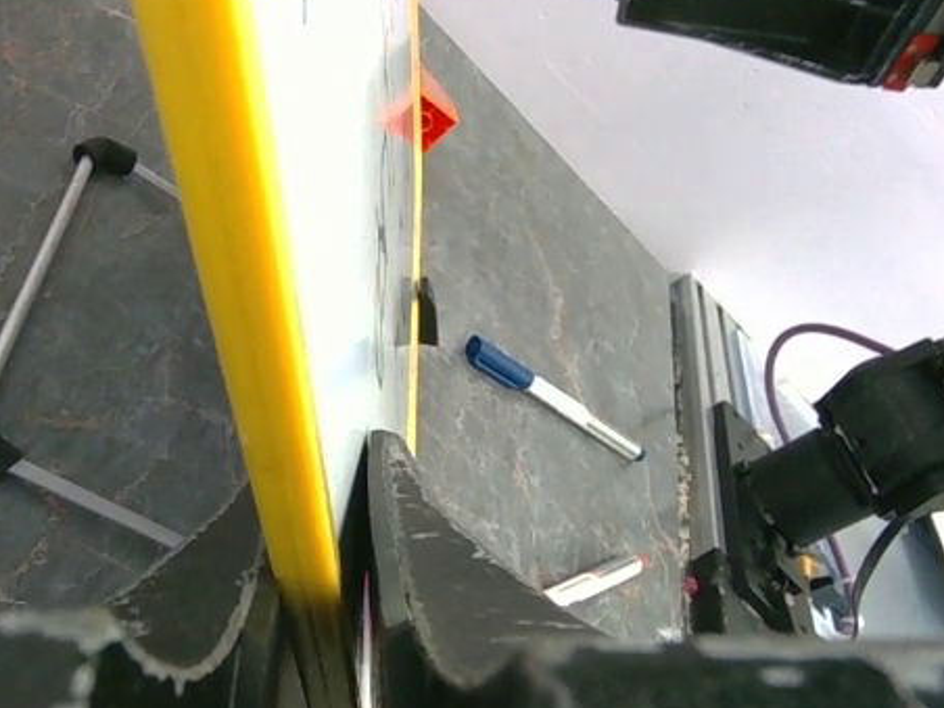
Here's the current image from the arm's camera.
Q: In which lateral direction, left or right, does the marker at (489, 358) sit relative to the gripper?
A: Looks like right.
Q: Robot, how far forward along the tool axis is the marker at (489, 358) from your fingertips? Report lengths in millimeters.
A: The marker at (489, 358): 203 mm.
